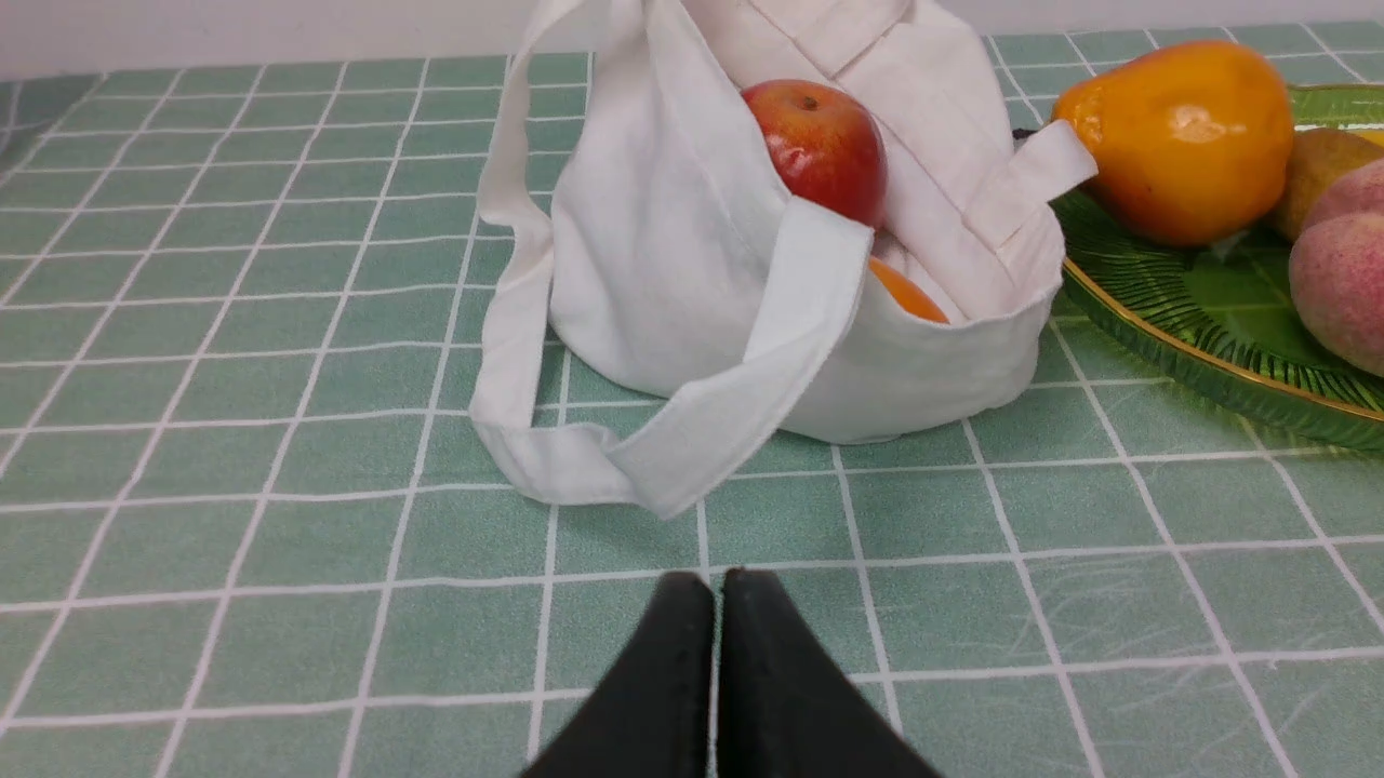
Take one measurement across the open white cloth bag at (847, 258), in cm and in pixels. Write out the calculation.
True size ≈ 20.0 cm
Edge pixels: (510, 258), (1064, 258)
Size in pixels = 1064 - 510 = 554 px
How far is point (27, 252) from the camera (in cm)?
42.7
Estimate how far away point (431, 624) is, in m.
0.28
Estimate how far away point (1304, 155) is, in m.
0.39
